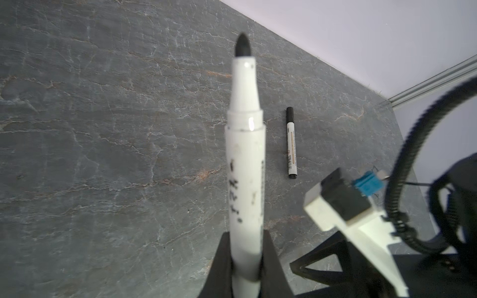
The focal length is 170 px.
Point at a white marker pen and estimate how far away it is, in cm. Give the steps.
Location: (290, 124)
Edge pixels: (289, 107), (292, 178)
Size in the image = √((292 − 289)² + (178 − 107)²) = 71 px
Actual size ≈ 13.6 cm
Distance = focal length × actual size / size in the image = 170 × 13.6 / 71 = 32.6 cm
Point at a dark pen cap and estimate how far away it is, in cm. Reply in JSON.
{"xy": [289, 109], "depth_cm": 34.1}
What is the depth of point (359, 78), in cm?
58.1
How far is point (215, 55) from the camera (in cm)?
30.9
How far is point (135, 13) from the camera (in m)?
0.26
